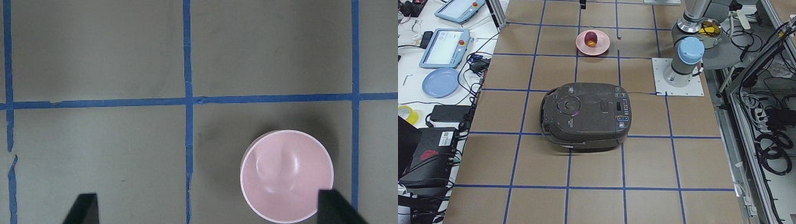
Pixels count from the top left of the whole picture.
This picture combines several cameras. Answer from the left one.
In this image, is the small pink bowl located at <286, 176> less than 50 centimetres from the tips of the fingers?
yes

